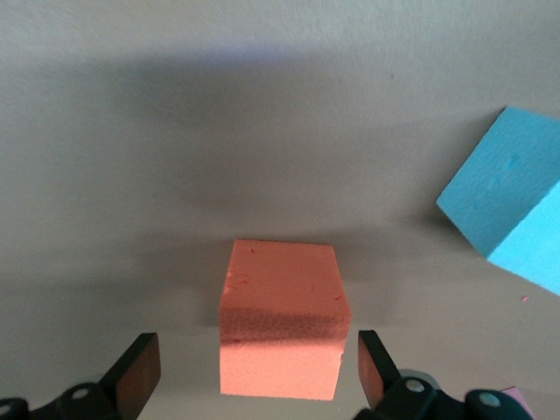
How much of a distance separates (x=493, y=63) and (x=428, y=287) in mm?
132

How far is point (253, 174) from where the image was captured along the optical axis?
18.6 centimetres

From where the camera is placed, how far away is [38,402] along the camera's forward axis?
28.0cm

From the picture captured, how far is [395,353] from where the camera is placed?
0.793 ft

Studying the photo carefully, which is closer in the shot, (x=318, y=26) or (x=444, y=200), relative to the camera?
(x=318, y=26)

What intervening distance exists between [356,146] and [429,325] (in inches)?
5.39

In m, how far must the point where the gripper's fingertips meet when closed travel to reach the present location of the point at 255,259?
0.040

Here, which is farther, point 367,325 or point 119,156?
point 367,325

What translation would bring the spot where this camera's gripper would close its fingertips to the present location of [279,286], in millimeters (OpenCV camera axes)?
(10, -23, 4)

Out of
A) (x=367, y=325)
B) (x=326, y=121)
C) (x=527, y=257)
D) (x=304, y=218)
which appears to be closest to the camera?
(x=527, y=257)

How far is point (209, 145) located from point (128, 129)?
0.043 m

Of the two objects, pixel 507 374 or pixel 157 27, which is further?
pixel 507 374

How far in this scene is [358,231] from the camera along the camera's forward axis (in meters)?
0.199

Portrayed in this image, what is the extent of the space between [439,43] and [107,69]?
0.159 meters

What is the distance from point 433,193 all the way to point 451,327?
0.103m

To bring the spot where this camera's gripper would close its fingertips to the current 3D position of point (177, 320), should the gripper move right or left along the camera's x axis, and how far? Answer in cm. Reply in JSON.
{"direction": "left", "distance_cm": 6.2}

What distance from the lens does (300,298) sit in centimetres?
16.0

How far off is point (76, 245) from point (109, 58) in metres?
0.116

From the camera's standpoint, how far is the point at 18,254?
0.703 ft

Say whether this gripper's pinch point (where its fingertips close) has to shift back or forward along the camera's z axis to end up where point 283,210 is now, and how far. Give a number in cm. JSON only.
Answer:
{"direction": "forward", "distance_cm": 3.1}

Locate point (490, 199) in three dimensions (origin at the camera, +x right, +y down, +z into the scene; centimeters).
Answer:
(9.4, -0.6, 15.2)

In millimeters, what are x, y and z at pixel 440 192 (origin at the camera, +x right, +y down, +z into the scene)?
(88, -11, 187)

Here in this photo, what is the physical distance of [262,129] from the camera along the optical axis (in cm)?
17.5

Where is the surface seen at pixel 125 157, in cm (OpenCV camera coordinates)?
(-8.5, -3.0, 18.4)

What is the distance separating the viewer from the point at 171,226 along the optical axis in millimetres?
202

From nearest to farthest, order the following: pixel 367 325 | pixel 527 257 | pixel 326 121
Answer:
pixel 527 257 < pixel 326 121 < pixel 367 325

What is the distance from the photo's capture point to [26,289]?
0.745 ft
